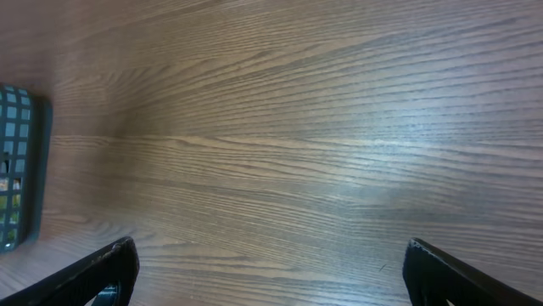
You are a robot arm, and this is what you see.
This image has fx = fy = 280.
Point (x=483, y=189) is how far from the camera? 10.5 inches
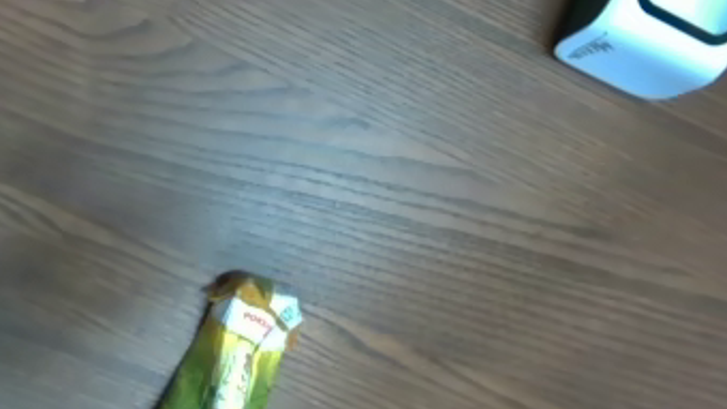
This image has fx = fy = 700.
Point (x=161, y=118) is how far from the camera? 15.8 inches
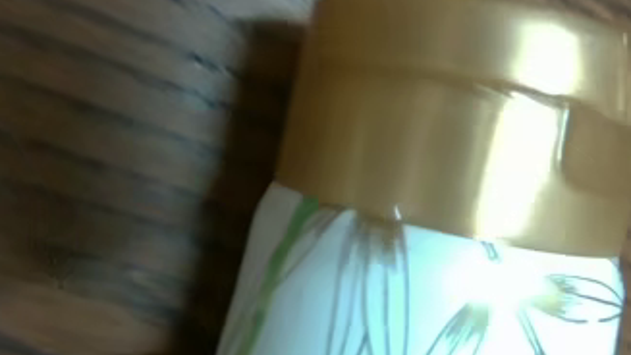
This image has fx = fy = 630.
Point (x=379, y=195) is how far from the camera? 2.7 inches
